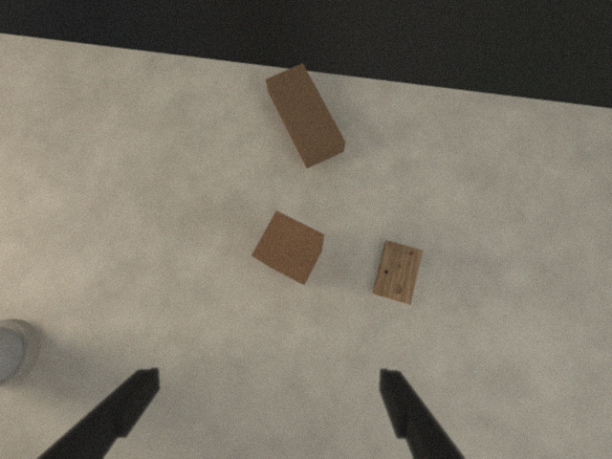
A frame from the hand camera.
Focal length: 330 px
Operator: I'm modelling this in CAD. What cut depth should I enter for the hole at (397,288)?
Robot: 0.5 centimeters
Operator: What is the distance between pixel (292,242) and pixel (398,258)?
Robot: 19.4 centimeters
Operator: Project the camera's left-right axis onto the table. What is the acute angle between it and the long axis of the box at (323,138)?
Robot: 65 deg
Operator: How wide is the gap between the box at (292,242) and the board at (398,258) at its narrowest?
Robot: 8.7 centimeters
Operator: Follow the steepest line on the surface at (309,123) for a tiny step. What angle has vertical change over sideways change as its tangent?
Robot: 0 deg
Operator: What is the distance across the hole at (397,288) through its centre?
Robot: 1.4 centimeters
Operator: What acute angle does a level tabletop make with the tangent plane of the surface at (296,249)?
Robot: 0 deg
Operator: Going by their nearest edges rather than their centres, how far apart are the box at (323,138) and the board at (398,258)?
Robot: 15.5 centimeters
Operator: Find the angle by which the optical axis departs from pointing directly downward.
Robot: 12 deg
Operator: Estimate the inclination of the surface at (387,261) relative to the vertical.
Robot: 89 deg
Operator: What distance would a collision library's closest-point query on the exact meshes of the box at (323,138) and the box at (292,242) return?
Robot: 10.8 centimeters
